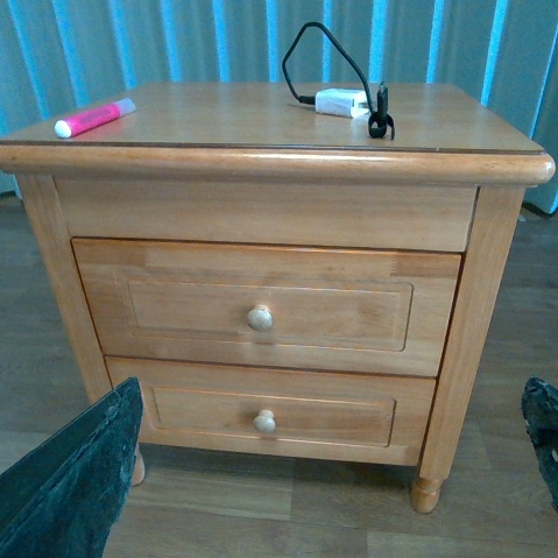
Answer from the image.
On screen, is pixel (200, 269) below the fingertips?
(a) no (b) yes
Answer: a
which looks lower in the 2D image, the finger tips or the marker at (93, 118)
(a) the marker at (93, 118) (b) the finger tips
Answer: b
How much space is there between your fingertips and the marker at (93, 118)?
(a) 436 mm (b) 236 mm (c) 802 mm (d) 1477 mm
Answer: a
